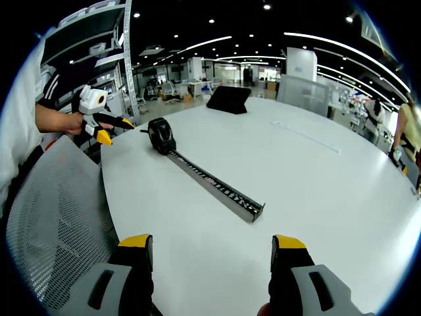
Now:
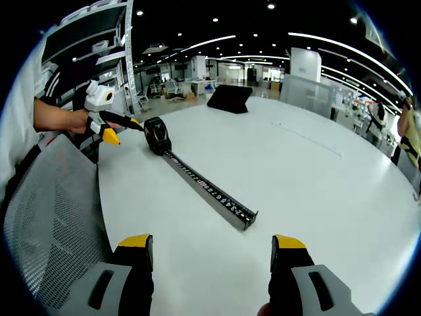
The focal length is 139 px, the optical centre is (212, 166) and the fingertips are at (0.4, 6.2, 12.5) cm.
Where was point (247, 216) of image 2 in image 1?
[255, 208]
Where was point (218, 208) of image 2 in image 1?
[226, 202]
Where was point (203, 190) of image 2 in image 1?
[211, 186]
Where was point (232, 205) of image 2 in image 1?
[240, 199]
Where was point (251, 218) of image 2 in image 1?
[259, 210]
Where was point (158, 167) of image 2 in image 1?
[164, 166]
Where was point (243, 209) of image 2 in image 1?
[250, 202]
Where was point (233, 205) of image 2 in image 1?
[241, 199]
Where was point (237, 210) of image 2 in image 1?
[245, 203]
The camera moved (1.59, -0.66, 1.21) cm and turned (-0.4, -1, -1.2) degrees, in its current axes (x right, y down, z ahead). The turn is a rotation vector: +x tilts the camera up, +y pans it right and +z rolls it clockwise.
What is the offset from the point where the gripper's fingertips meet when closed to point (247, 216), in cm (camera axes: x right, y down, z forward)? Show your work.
Match in image 1: (255, 208)
Lens distortion: small
Without the rotation = (255, 208) rotated by (0.4, 1, 1.2) degrees = (257, 208)
Disparity in x = 257 - 247 = 10 px
Pixels from centre = 257 - 212 = 45 px
Depth = (focal length × move right - pixels from centre × move ahead) / disparity = (139 × 1.59 - 45 × 1.21) / 10 = (221.01 - 54.45) / 10 = 166.56 / 10 = 16.7 cm
Right of the camera ≈ 4.4 cm
Down from the camera ≈ 6.4 cm
Offset = (right, down, depth) - fingertips = (4.4, 6.4, 16.7) - (0.4, 6.2, 12.5) = (4.0, 0.2, 4.2) cm
Would closing now pinch that exact spot? no
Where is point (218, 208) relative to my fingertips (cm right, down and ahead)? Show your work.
Match in image 1: (226, 202)
Lens distortion: small
Without the rotation = (226, 202) rotated by (0.4, 1, 1.2) degrees = (228, 201)
Disparity in x = 228 - 218 = 10 px
Pixels from centre = 228 - 212 = 16 px
Depth = (focal length × move right - pixels from centre × move ahead) / disparity = (139 × 1.59 - 16 × 1.21) / 10 = (221.01 - 19.36) / 10 = 201.65 / 10 = 20.2 cm
Right of the camera = (x - centre x) × depth / focal length = (218 - 212) × 20.2 / 139 = 0.9 cm
Down from the camera = (y - centre y) × depth / focal length = (208 - 166) × 20.2 / 139 = 6.1 cm
Offset = (right, down, depth) - fingertips = (0.9, 6.1, 20.2) - (0.4, 6.2, 12.5) = (0.5, -0.1, 7.7) cm
Would closing now pinch that exact spot? no
